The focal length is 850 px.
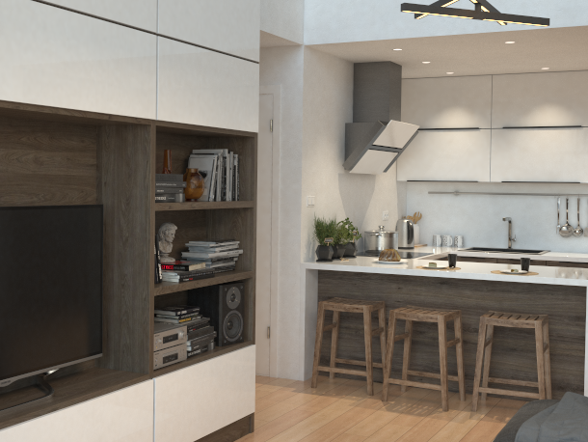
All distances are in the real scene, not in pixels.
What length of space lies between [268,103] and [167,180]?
2.26 metres

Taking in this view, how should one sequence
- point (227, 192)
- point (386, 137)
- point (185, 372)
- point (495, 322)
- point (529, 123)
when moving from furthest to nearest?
point (529, 123)
point (386, 137)
point (495, 322)
point (227, 192)
point (185, 372)

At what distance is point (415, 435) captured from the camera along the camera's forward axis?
487 centimetres

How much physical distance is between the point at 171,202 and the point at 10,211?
963mm

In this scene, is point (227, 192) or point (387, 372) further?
point (387, 372)

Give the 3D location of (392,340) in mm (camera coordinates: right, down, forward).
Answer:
(641, 774, 5594)

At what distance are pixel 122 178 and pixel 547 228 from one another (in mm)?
4878

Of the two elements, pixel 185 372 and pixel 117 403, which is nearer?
pixel 117 403

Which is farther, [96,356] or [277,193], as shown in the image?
[277,193]

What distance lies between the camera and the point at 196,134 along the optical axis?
461cm

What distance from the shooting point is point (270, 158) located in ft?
20.4

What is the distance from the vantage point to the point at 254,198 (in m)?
4.80

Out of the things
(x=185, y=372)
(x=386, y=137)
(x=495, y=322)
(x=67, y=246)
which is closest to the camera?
(x=67, y=246)

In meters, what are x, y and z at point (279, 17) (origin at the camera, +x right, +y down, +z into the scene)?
(-0.10, -1.36, 5.71)

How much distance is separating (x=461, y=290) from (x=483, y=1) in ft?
10.4

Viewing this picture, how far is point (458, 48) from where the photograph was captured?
6178 millimetres

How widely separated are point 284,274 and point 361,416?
52.4 inches

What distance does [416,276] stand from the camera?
6005 millimetres

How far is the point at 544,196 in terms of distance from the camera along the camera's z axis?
25.4 feet

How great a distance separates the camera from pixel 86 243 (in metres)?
3.76

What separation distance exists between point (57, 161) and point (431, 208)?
501cm

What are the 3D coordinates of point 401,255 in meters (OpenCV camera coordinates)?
(0.86, 0.27, 6.88)

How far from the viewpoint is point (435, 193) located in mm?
8115
